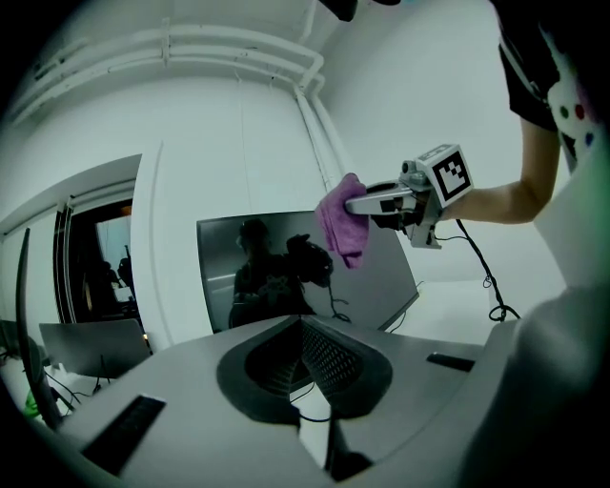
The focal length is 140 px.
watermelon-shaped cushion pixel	Not in view.
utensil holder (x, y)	Not in this picture.
